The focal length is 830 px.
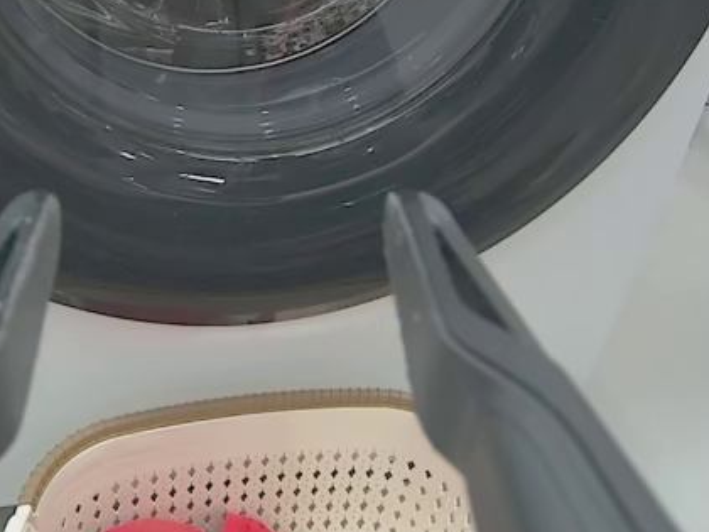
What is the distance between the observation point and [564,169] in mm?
514

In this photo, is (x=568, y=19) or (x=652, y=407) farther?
(x=652, y=407)

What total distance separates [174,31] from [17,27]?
0.296ft

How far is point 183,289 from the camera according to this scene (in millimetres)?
478

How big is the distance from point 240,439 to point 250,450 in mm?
12

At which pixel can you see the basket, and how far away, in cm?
[232,475], 55.9 cm

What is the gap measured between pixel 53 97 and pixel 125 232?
0.278 ft

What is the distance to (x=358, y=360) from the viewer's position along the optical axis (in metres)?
0.604

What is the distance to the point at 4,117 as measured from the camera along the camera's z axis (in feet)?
1.303

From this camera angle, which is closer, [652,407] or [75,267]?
[75,267]

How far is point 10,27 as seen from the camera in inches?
15.27

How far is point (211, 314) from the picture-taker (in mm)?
502

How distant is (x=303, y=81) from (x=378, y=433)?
0.785 feet

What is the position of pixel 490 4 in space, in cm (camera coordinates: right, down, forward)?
(7.6, -14.8, 47.3)

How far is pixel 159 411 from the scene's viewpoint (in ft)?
1.726

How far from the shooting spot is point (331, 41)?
19.01 inches

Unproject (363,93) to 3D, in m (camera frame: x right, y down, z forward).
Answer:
(0.005, -0.101, 0.485)

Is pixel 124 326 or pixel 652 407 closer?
pixel 124 326
